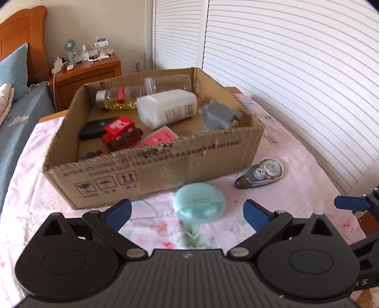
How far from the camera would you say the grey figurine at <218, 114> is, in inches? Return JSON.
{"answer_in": 7.3}
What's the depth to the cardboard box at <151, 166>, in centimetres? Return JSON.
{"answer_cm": 17.2}
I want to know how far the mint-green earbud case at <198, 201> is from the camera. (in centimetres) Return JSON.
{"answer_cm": 18.6}
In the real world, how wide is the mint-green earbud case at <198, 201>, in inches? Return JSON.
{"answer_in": 2.2}
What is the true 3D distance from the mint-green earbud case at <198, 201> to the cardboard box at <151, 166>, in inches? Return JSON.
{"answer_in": 2.5}
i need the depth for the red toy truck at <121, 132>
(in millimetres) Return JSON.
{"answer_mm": 225}
